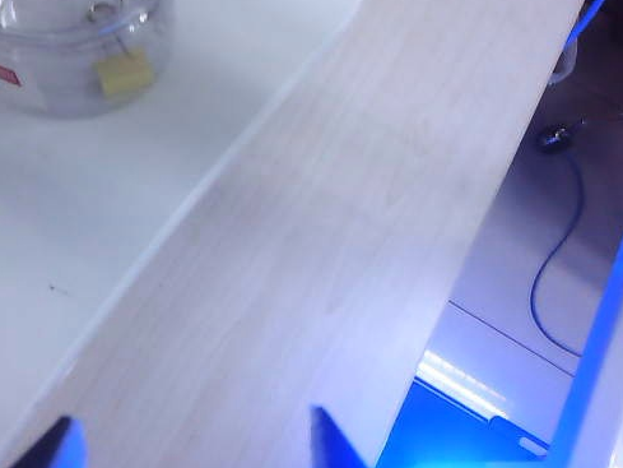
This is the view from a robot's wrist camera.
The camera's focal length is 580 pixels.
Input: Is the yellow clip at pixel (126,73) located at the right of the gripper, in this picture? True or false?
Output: False
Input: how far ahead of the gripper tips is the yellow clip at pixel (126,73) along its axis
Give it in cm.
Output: 19.0 centimetres
